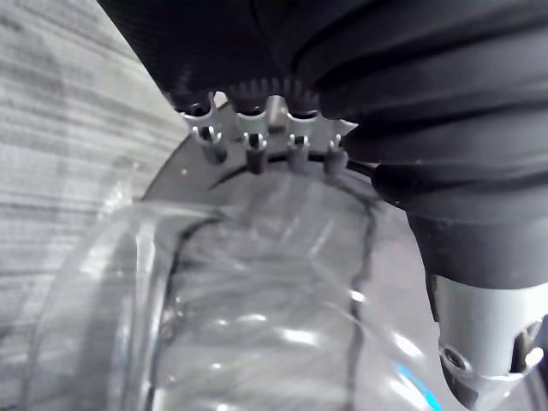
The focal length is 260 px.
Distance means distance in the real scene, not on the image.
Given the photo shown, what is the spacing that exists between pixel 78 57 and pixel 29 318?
0.420 m

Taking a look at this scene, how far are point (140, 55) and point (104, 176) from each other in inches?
18.34

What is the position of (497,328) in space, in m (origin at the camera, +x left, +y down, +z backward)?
(-0.058, 0.030, -0.069)

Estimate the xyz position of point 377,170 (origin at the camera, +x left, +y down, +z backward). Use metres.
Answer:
(-0.026, -0.012, -0.069)

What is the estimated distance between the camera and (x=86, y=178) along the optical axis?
1.433 feet

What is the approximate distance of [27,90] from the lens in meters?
0.377

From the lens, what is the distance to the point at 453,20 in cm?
3.5

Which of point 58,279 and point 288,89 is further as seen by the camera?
point 58,279

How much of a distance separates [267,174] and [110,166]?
348mm

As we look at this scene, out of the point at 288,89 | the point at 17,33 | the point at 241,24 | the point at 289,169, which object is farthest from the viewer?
the point at 17,33

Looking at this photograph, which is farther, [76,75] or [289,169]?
[76,75]

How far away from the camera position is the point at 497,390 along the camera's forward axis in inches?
3.23

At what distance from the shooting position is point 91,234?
1.455ft

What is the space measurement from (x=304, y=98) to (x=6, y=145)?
482 mm

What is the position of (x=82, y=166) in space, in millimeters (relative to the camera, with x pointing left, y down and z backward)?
(334, -81, -432)

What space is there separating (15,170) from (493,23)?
1.762 ft

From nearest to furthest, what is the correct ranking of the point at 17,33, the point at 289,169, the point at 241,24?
1. the point at 241,24
2. the point at 289,169
3. the point at 17,33

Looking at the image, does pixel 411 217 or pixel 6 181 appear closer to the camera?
pixel 411 217

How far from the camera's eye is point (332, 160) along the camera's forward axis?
0.176 meters

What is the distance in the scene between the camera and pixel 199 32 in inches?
2.66

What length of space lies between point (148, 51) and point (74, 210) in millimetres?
465

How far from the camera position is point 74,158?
42.4 cm

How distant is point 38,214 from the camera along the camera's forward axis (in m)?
0.392
